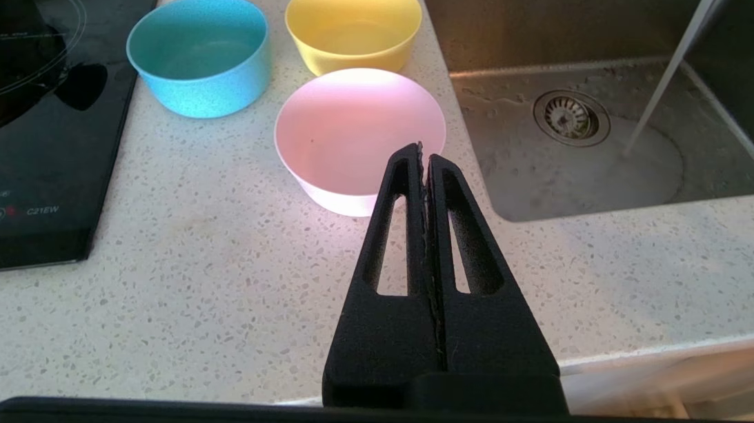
The drain strainer @ (x=570, y=114) is roughly 12.1cm across.
Of the yellow bowl @ (x=355, y=12) and the drain strainer @ (x=570, y=114), the camera is closer to the yellow bowl.
The Euclidean distance from the drain strainer @ (x=570, y=114) to the pink bowl @ (x=361, y=111) measures 47.7cm.
